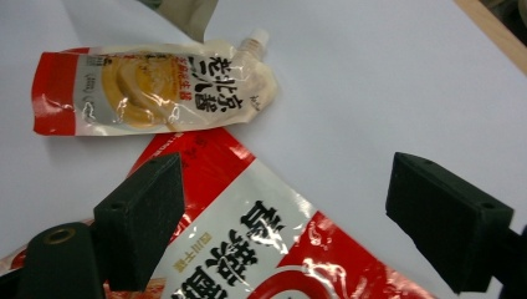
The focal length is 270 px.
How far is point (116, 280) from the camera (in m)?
0.064
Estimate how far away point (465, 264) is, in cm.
6.7
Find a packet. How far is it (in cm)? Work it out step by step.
Location: (147, 89)
Opposite edges: (32, 99), (272, 75)
Size in the image = √((272 − 32)² + (99 − 75)²) = 241 px
Real size ≈ 16.1 cm
Distance = focal length × real size ÷ size in the image = 270 × 16.1 ÷ 241 = 18.0 cm
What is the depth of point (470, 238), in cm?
6.5
